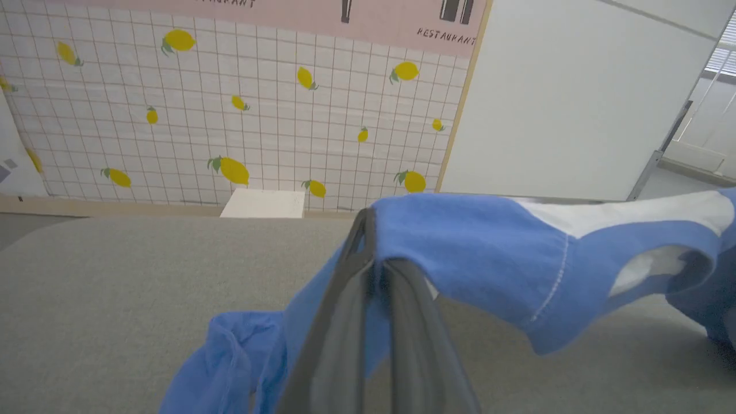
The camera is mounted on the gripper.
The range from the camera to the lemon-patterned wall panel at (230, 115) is 784 millimeters.
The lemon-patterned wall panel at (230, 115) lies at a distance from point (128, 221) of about 479 millimeters.
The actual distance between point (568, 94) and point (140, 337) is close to 1410 millimeters.
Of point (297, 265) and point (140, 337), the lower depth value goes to point (140, 337).
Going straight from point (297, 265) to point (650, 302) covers 475 millimeters.
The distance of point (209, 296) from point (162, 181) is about 752 millimeters.
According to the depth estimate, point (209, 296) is 284 millimeters from the camera.
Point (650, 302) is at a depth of 359 millimeters.
